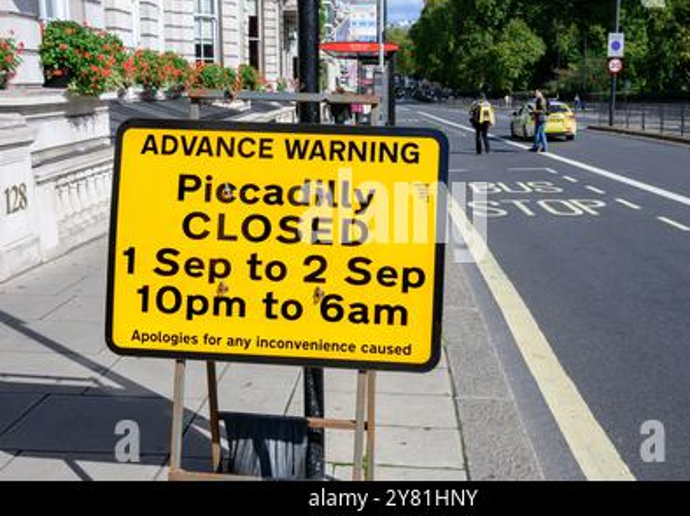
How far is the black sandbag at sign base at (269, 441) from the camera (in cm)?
337.7
